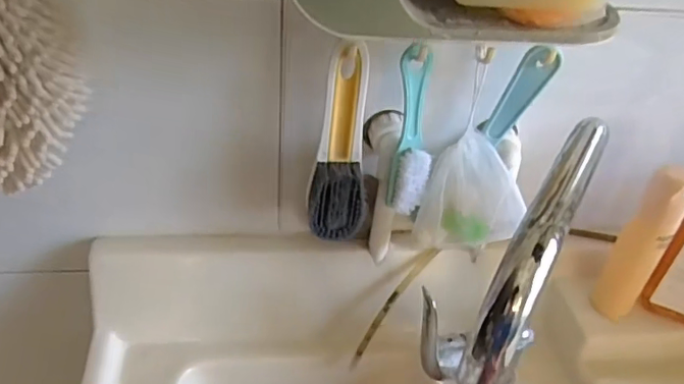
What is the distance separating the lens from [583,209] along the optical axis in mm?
669

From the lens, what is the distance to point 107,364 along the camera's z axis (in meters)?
0.555

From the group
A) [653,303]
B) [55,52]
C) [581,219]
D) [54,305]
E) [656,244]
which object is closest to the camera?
[55,52]

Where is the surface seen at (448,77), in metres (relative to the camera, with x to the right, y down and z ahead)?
(0.093, -0.100, 0.513)

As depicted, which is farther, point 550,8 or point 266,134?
point 266,134

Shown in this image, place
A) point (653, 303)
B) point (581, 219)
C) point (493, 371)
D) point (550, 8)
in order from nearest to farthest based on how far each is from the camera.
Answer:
point (493, 371), point (550, 8), point (653, 303), point (581, 219)

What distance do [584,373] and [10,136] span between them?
56.1cm

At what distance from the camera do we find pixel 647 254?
1.803ft

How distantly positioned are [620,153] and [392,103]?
27.7cm

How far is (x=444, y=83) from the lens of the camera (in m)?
0.517

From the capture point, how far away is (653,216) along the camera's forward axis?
1.720ft

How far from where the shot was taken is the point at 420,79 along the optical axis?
47.0 centimetres

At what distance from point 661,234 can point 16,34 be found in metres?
0.551

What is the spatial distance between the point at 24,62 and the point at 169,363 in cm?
33.7

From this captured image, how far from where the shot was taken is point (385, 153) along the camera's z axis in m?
0.521

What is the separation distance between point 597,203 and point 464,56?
0.897 ft

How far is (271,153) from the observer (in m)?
0.551

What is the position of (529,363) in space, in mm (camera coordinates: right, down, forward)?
(211, 193, 653)

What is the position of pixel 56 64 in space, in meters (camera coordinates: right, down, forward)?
(-0.211, -0.094, 0.430)

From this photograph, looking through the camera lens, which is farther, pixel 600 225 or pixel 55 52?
pixel 600 225

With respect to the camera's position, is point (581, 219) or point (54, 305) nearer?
point (581, 219)

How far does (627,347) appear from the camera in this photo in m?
0.654

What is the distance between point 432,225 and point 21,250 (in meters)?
0.414
